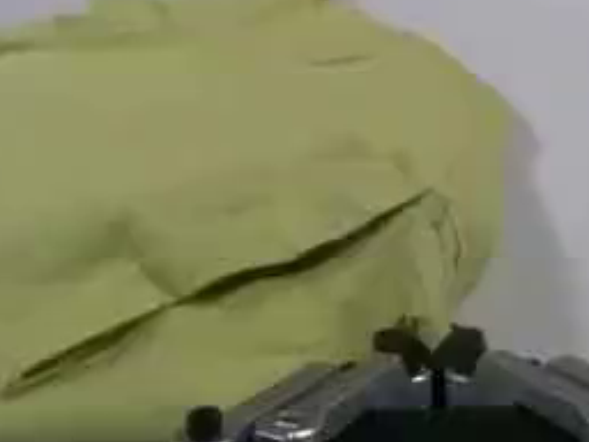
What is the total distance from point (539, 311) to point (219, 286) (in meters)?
0.110

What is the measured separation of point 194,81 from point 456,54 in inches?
5.85

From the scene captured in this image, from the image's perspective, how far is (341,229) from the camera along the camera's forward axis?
0.278 meters

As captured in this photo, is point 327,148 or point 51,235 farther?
point 327,148

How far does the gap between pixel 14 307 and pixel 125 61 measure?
20.2 cm

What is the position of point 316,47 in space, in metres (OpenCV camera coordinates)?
(0.014, -0.099, 0.434)

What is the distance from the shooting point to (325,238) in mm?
275

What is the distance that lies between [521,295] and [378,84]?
162 mm

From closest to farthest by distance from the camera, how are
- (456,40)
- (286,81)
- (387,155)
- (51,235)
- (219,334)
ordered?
1. (219,334)
2. (51,235)
3. (387,155)
4. (286,81)
5. (456,40)

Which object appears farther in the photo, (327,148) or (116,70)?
(116,70)

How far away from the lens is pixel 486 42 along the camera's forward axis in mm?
443

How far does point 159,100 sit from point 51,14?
0.153m

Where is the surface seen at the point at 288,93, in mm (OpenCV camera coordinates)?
(-2, -65, 393)

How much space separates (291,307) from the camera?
256 mm

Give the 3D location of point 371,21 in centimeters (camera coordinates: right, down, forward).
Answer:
(4.8, -12.1, 45.9)

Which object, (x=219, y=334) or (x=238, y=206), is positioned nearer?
(x=219, y=334)

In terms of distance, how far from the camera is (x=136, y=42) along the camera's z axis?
0.455 meters

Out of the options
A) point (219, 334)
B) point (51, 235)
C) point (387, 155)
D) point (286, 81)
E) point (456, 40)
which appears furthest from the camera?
point (456, 40)

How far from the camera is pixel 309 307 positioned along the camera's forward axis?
255 millimetres

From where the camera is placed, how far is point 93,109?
1.284 ft

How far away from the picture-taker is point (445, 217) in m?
0.276

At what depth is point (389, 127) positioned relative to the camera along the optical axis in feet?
1.153

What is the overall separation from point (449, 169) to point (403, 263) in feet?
0.255
